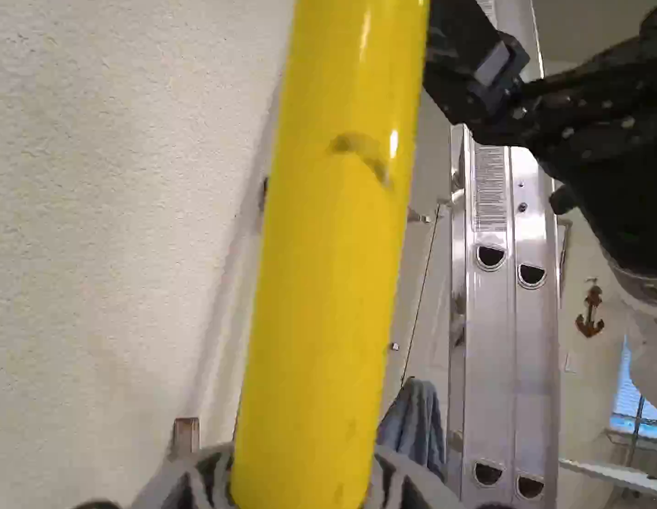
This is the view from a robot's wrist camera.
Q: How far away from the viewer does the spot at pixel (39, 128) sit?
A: 22.4 cm
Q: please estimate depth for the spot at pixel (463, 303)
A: 66.3 cm
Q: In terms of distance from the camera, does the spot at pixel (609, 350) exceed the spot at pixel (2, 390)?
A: Yes
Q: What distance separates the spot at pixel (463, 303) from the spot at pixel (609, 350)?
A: 257.4 cm
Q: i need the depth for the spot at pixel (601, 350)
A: 267.3 cm
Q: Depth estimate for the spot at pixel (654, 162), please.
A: 15.2 cm
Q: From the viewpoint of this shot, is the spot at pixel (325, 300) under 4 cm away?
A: No
